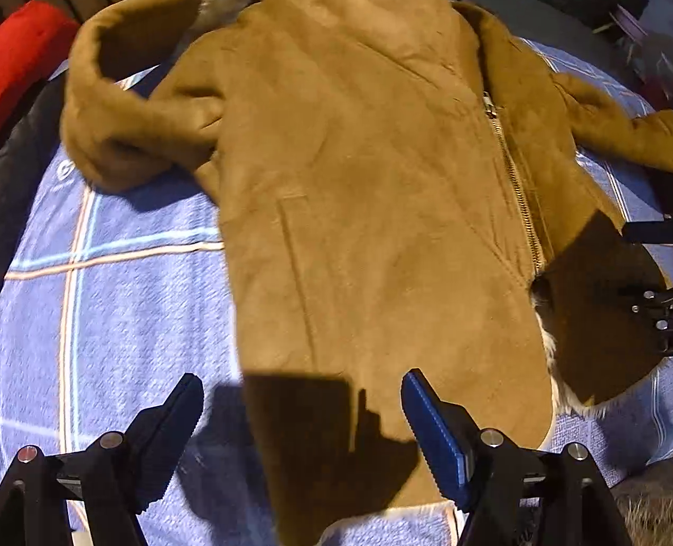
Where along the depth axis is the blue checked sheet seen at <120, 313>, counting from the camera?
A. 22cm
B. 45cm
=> A
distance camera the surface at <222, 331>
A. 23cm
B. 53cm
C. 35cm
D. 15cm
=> A
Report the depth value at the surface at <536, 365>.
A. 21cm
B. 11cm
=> A
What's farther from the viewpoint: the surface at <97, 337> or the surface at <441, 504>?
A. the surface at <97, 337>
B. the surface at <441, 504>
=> A
